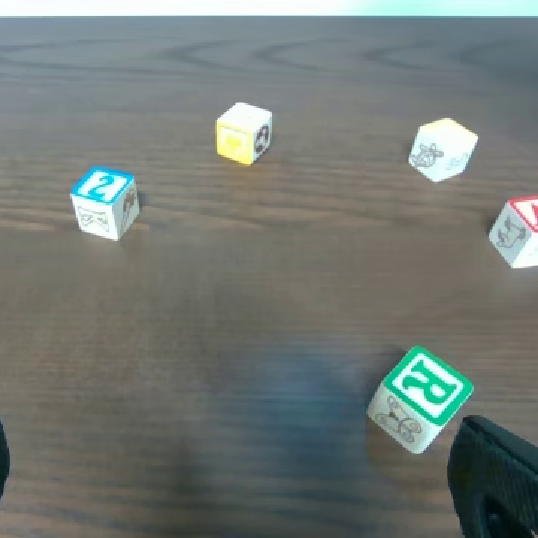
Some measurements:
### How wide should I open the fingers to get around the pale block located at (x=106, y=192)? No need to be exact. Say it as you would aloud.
Two inches.

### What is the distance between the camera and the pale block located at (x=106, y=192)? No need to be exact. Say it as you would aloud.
Eleven inches.

